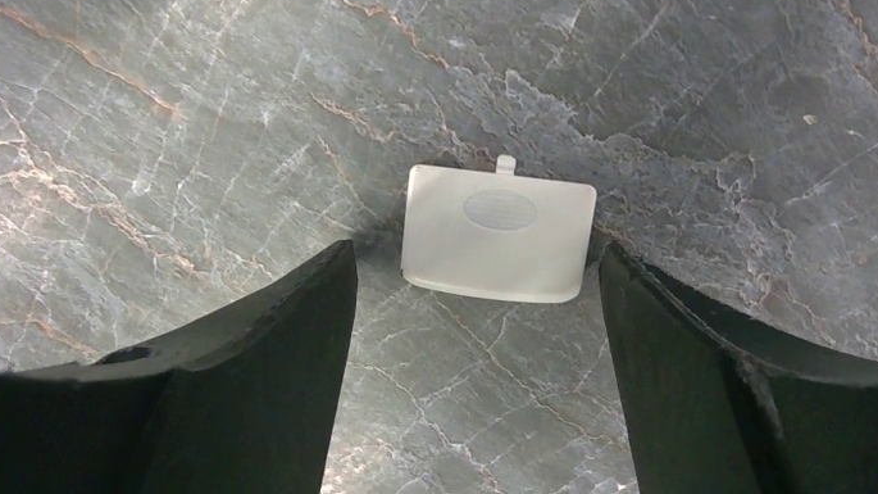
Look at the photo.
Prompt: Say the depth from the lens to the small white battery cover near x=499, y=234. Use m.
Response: 0.149 m

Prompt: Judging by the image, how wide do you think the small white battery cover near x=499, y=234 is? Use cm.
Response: 5.0 cm

